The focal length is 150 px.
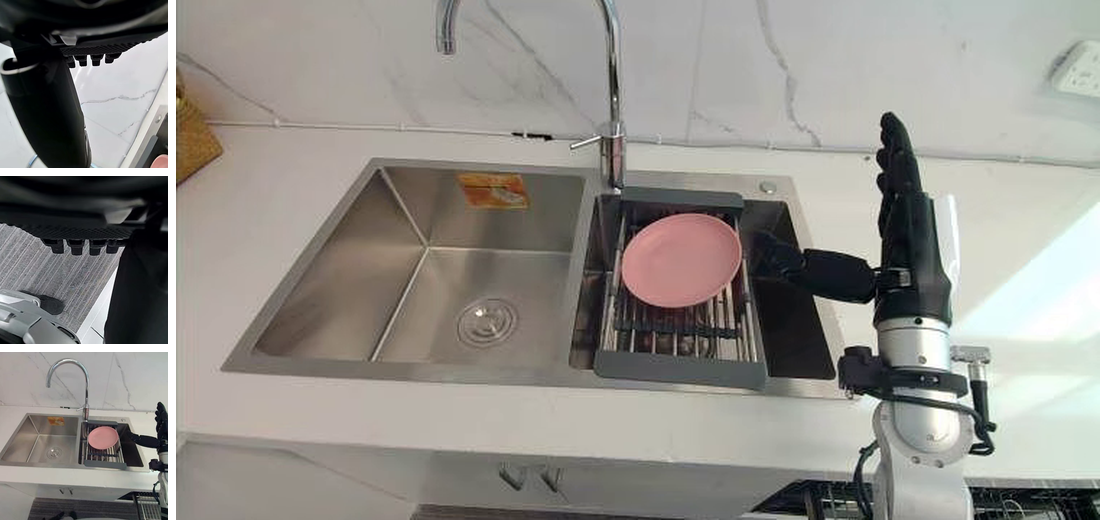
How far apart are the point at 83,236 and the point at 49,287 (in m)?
0.56

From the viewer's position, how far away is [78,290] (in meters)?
0.63

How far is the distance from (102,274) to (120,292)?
61.3 cm

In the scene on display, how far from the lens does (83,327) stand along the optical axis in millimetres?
590

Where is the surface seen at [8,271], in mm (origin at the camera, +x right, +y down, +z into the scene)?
(-294, 47, 578)

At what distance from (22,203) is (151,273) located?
0.05 metres

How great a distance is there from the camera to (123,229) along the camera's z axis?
0.215 feet

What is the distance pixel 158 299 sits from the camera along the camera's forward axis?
0.141 feet

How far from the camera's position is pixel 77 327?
0.61 m

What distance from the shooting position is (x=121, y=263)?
0.206 ft

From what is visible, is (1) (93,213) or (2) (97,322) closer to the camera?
(1) (93,213)

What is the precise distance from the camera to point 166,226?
0.05 m

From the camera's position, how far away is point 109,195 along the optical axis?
48mm

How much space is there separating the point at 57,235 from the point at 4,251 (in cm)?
58.3

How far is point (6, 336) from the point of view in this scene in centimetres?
7.8

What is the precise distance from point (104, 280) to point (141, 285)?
0.63 meters

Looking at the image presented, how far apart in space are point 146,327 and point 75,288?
59.3 centimetres

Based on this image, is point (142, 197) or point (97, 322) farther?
point (97, 322)

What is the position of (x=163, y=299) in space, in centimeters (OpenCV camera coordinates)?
(2.3, 1.1, 4.2)

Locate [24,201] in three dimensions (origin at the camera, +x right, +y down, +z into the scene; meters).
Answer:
(-0.020, -0.019, 0.052)

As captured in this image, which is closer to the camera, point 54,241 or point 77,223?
point 77,223

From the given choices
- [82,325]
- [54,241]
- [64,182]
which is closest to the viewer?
[64,182]

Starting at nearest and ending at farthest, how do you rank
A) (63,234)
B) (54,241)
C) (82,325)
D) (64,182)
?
(64,182)
(63,234)
(54,241)
(82,325)
